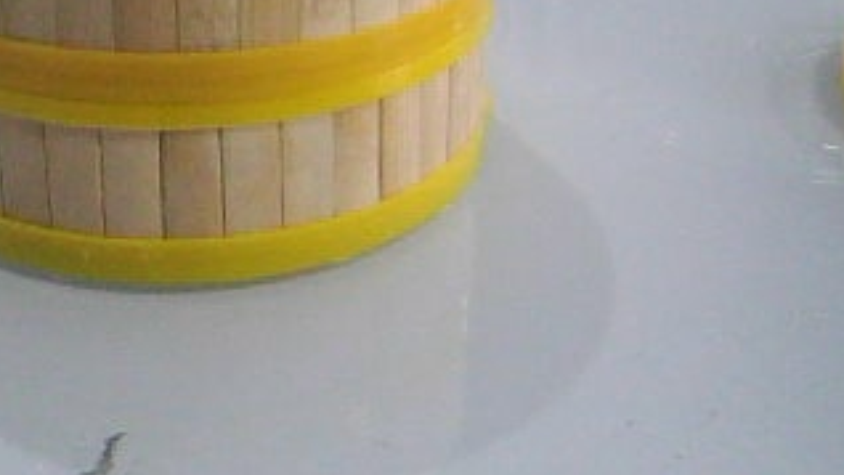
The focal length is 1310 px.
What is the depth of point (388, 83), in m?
0.400
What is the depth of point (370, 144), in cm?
40.5
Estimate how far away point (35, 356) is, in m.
0.376
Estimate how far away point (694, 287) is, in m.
0.406
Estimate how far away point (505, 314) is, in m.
0.393
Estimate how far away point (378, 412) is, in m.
0.354
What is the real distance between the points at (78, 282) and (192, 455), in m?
0.083
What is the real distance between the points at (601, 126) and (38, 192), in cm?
22.4
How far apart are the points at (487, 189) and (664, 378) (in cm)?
10.8
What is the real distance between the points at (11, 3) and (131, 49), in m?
0.038
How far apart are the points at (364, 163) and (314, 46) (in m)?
0.046
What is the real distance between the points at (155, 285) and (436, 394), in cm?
9.3
